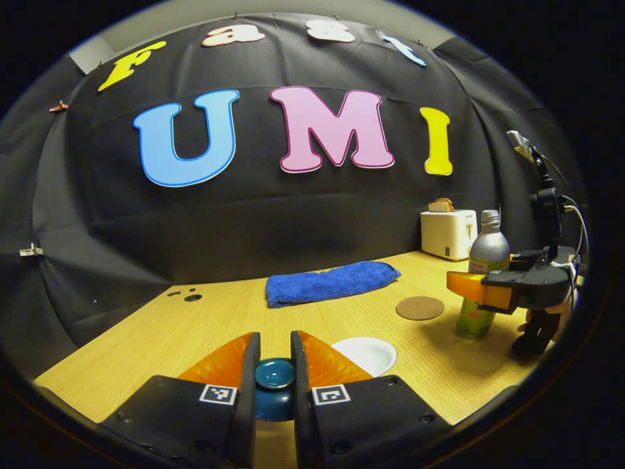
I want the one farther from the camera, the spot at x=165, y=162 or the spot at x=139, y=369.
the spot at x=165, y=162
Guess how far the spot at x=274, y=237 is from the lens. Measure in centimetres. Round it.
61 centimeters
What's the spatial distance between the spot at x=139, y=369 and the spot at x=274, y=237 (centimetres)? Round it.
51 centimeters
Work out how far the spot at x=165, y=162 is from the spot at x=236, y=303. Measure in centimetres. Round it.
49 centimeters
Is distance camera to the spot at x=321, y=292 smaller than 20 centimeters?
no
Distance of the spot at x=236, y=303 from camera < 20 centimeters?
no
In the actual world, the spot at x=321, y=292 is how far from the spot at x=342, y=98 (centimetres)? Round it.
66 centimeters
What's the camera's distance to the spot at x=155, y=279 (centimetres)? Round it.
54 centimeters
